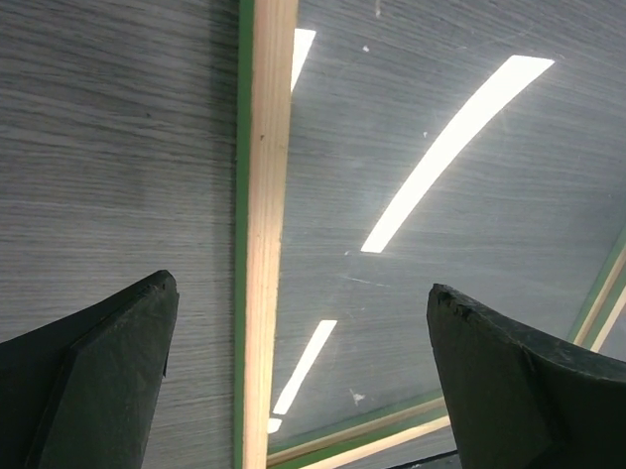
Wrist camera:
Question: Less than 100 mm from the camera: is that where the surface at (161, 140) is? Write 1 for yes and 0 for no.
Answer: 0

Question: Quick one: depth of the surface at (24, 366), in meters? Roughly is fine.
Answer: Depth: 0.07 m.

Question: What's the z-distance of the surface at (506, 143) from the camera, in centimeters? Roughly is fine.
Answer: I'd say 24 cm.

